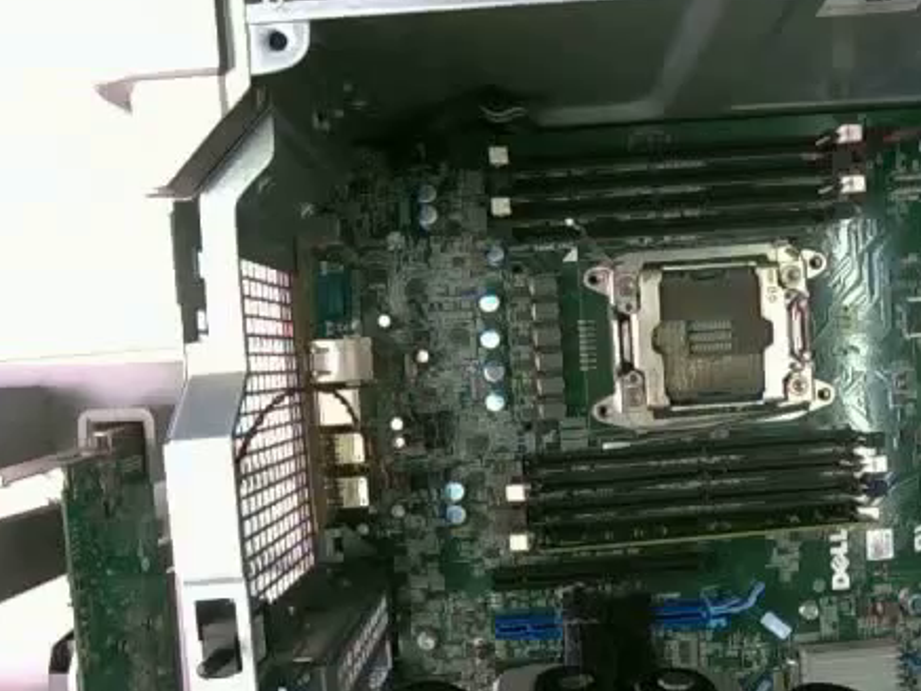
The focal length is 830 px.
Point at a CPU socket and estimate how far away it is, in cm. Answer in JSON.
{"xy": [711, 323], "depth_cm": 34.5}
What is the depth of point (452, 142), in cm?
34.4
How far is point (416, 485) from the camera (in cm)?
34.8
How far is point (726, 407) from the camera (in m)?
0.347
